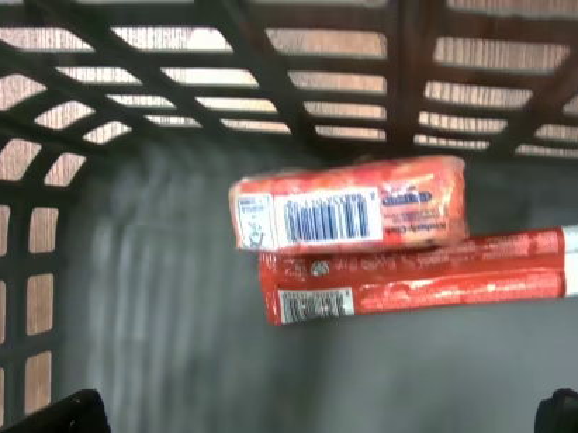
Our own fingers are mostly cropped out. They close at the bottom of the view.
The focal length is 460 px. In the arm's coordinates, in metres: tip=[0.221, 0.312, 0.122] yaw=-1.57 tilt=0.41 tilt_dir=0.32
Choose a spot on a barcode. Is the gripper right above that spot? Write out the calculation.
Barcode: pixel (308, 304)
Going straight down, the gripper lands at: (359, 316)
Gap right in the picture ~ -0.021 m
Gap up in the picture ~ 0.006 m
Picture right, in the arm's axes = (cos(yaw), sin(yaw)) = (cos(-1.57), sin(-1.57)) = (0.001, -1.000)
Picture up, in the arm's axes = (-sin(yaw), cos(yaw)) = (1.000, 0.001)
Move = gap right * picture right + gap up * picture up = -0.021 * (0.001, -1.000) + 0.006 * (1.000, 0.001) = (0.006, 0.021) m
Target = tip + move = (0.221, 0.312) + (0.006, 0.021) = (0.227, 0.333) m
Distance to move = sqrt(0.006**2 + 0.021**2) = 0.022 m
Lined up (within 0.02 m)? 0.022 >= 0.02, so no
